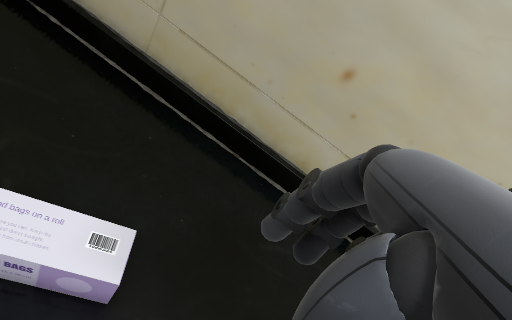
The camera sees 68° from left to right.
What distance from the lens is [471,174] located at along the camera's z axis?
95mm

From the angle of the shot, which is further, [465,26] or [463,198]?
[465,26]

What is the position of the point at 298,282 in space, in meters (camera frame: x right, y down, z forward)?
(0.058, 0.166, 0.516)

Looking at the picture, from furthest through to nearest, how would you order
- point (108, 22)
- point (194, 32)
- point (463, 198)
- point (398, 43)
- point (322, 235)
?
point (108, 22) > point (194, 32) > point (398, 43) > point (322, 235) > point (463, 198)

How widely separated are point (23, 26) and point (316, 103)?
1.418 ft

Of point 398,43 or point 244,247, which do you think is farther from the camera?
point 244,247

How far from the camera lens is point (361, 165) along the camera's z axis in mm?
137

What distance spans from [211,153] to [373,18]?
29.1 centimetres

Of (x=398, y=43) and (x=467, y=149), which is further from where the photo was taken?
(x=467, y=149)

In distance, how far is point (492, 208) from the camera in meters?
0.075

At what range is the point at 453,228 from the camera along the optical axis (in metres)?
0.076

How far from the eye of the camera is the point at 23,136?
0.448 meters

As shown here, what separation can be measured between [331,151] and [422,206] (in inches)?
18.39

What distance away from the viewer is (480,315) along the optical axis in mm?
61

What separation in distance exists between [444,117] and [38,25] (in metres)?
0.577

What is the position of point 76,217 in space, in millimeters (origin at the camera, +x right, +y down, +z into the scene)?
(-173, 55, 367)

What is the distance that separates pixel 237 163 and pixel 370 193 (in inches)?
19.04

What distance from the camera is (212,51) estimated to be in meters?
0.529

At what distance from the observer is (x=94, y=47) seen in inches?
23.04

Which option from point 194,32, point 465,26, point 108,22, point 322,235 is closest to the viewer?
point 322,235

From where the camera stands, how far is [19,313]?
345mm

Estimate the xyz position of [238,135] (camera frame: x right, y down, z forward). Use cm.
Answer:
(-2.7, -3.7, 57.8)

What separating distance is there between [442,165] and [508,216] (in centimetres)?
3.1
